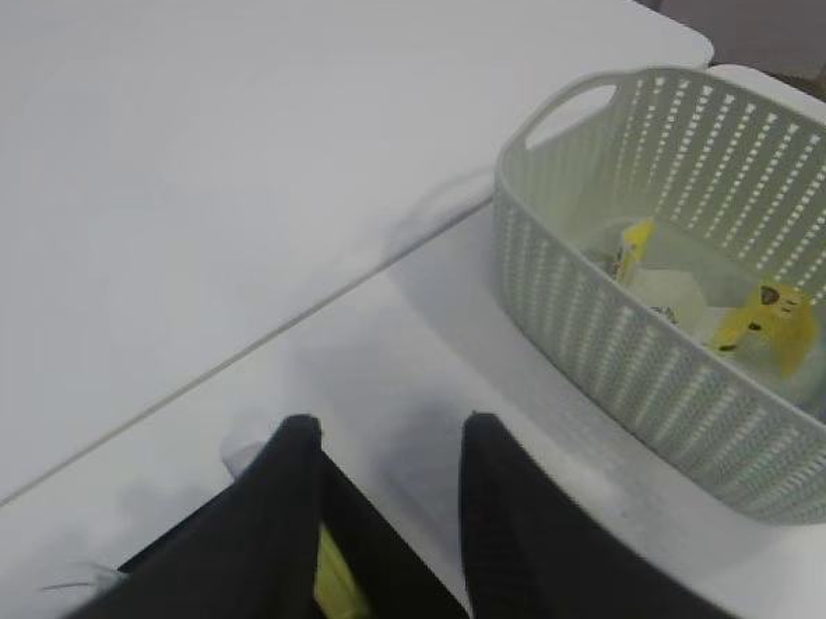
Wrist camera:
hand lateral shift for the black pen holder at column 399, row 607: right 0.3 centimeters
hand lateral shift for the basket at column 603, row 347: right 9.2 centimeters
the black pen holder at column 399, row 607 offset from the jaw tips along pointing direction: 5.7 centimeters
fingertip approach offset of the basket at column 603, row 347: 16.5 centimeters
